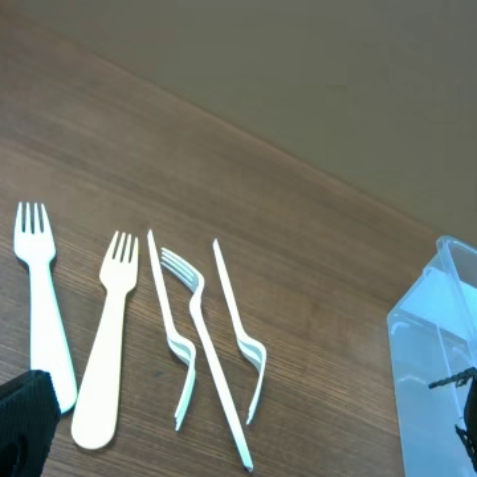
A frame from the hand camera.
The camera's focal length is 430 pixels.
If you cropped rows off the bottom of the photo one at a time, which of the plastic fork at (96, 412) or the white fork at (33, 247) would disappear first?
the plastic fork
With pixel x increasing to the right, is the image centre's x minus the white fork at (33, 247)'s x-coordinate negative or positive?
positive
